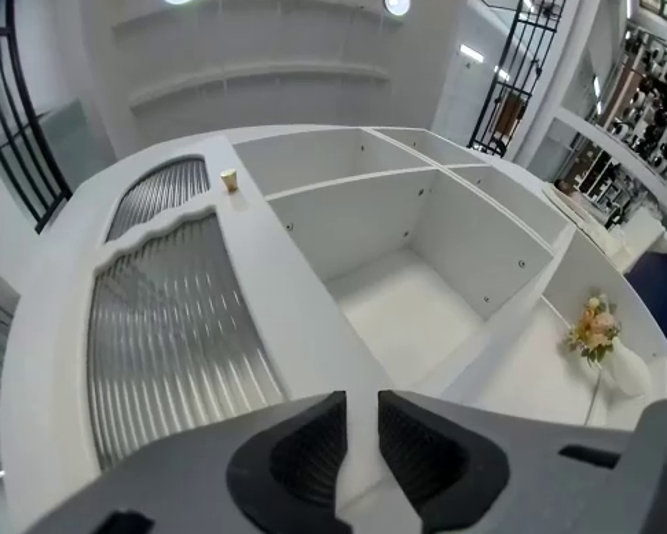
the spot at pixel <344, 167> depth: 67.4 cm
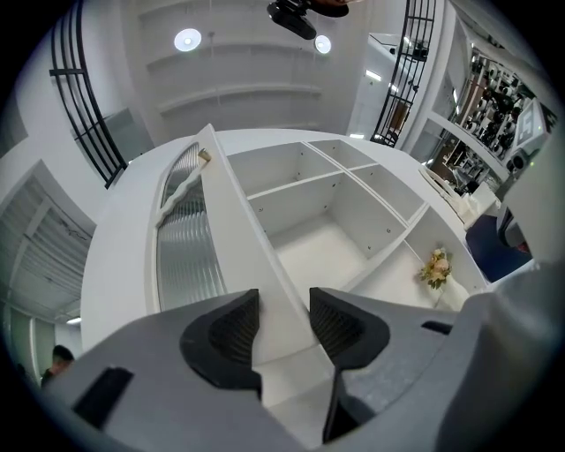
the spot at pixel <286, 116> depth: 390.8 cm
